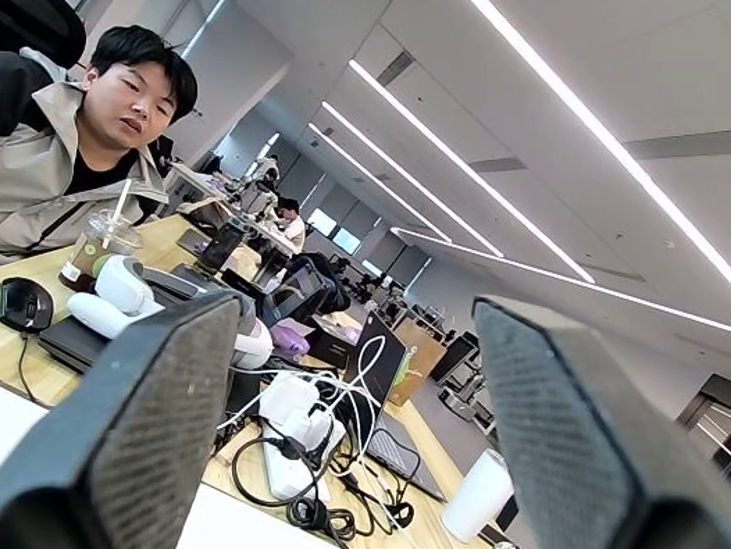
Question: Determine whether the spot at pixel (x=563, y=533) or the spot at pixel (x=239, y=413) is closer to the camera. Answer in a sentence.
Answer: Pretty sure it's the spot at pixel (x=563, y=533).

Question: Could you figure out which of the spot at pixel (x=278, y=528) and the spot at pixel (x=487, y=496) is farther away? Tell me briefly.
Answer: Probably the spot at pixel (x=487, y=496).

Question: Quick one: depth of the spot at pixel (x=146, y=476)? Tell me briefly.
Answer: 6.1 centimeters.

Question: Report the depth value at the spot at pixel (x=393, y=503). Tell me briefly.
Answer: Estimated at 76.0 centimeters.

